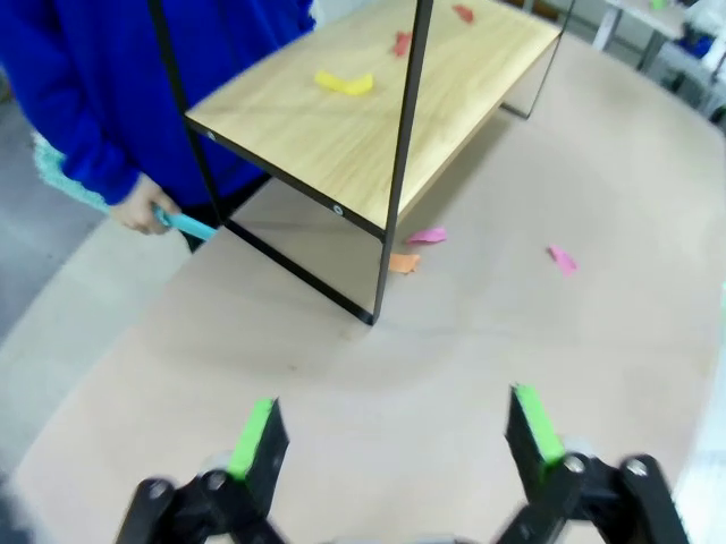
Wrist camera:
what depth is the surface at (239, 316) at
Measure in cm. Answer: 39.5 cm.
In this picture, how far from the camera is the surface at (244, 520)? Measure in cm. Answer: 8.3 cm.
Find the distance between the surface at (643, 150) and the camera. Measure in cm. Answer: 55.4 cm.
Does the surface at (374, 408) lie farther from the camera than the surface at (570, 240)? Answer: No.
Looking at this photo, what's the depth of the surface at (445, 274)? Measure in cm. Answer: 42.7 cm.
